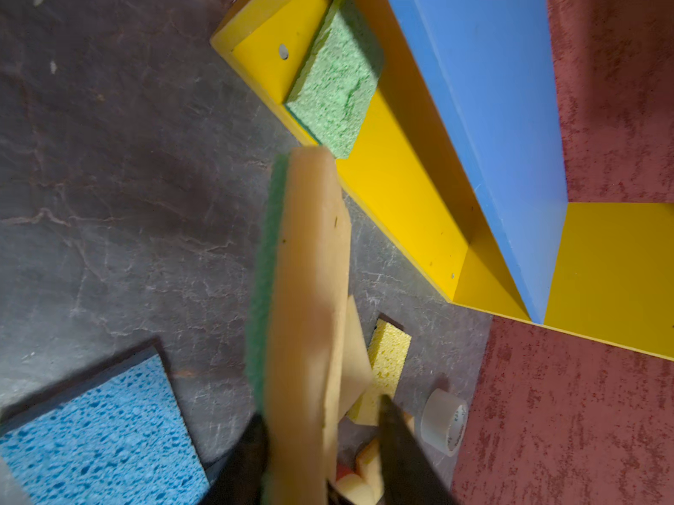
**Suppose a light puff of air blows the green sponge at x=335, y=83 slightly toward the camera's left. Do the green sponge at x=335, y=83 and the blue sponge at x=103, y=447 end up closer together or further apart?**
Closer together.

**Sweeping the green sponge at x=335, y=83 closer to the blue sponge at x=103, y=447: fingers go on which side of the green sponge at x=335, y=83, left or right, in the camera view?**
Right.

